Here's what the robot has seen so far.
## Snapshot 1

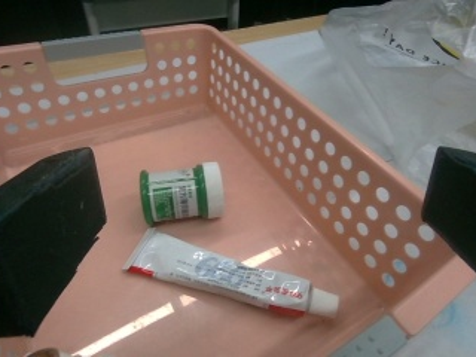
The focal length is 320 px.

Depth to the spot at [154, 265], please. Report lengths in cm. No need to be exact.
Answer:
21
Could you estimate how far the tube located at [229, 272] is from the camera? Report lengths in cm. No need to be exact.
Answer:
20
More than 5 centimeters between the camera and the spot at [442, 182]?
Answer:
Yes
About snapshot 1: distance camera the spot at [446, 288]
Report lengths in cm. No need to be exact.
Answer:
13
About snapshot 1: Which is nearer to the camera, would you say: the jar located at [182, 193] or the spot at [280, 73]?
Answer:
jar located at [182, 193]
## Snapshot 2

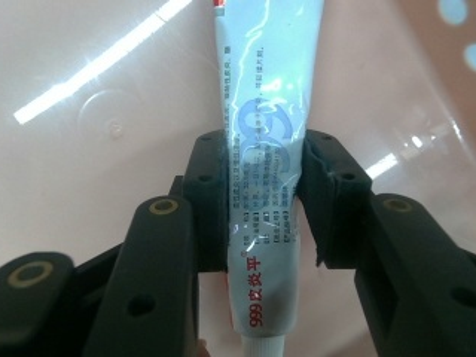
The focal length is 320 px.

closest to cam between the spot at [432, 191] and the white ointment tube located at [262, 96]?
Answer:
white ointment tube located at [262, 96]
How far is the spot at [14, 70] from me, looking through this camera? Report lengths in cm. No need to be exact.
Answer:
11
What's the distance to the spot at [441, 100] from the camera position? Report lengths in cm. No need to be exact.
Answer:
11
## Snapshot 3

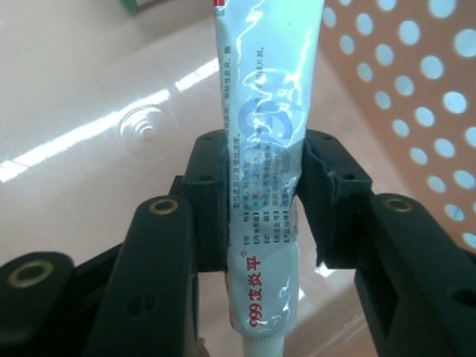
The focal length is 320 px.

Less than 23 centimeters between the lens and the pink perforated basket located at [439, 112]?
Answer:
Yes
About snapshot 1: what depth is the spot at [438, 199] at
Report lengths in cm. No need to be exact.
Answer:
8
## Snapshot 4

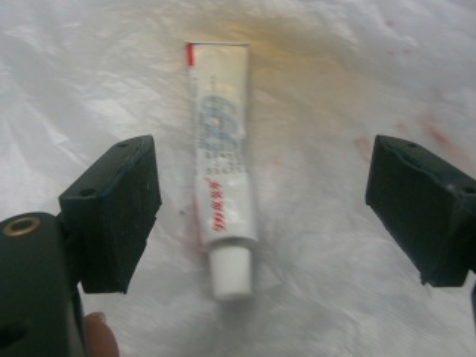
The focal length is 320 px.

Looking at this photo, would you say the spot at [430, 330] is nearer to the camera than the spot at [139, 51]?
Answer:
Yes
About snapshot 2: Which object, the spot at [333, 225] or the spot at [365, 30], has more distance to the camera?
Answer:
spot at [365, 30]
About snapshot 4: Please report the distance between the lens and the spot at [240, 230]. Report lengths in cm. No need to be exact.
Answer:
12
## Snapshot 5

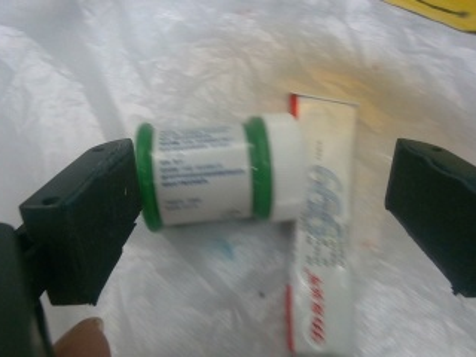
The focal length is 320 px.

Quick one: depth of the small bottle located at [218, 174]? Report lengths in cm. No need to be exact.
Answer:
11
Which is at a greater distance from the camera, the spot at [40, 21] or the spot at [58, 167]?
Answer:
spot at [40, 21]
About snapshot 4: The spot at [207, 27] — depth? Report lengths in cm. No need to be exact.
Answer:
18
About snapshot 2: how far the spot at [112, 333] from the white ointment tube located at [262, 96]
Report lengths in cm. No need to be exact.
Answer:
7
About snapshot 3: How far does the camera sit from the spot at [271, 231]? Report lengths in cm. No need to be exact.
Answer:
9
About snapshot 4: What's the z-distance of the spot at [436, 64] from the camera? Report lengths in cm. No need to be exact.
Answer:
19
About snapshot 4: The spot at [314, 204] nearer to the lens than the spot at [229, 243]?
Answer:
No
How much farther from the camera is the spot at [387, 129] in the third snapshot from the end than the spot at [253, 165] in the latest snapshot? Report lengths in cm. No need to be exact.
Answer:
5
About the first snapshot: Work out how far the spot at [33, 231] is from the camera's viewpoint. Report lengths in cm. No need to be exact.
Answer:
6
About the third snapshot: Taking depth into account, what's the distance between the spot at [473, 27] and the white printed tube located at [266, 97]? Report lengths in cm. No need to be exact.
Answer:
7
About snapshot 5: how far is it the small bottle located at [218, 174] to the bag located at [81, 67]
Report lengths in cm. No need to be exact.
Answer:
10
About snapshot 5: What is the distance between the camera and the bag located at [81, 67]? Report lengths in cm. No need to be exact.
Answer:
16
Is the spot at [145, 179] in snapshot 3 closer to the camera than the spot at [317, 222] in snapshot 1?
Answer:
Yes
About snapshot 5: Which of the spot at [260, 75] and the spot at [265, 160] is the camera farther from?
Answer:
spot at [260, 75]
